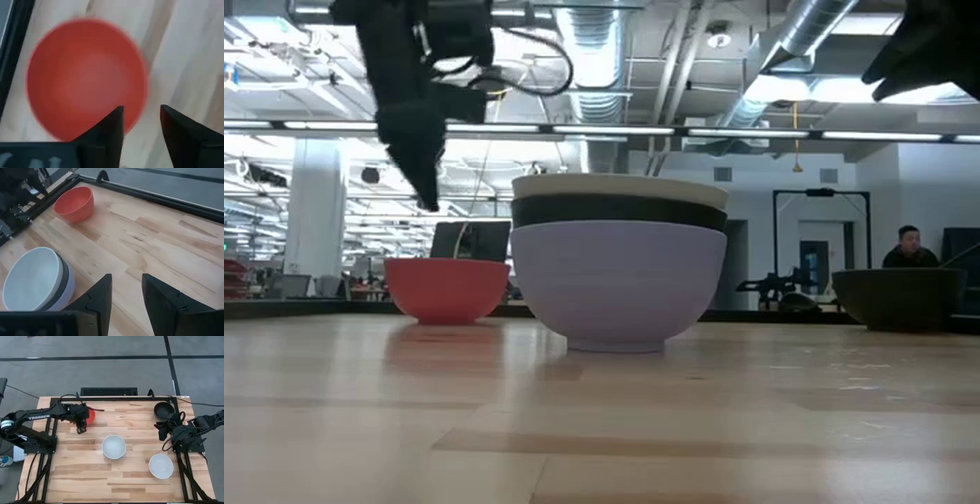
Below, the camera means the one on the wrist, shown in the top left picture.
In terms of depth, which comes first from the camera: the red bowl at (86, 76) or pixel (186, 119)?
pixel (186, 119)

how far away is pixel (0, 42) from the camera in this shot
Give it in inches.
10.9 in

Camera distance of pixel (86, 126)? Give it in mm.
218 mm

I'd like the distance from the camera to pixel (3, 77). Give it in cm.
28.1 cm

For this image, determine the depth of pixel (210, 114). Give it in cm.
20.5 cm

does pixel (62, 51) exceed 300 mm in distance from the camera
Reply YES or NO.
NO

